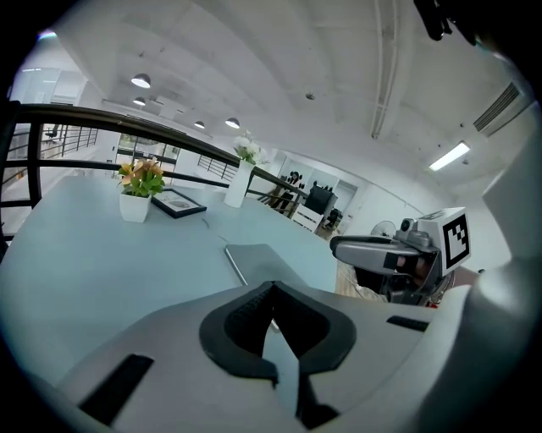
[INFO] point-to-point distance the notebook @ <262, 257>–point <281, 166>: 5.55 m.
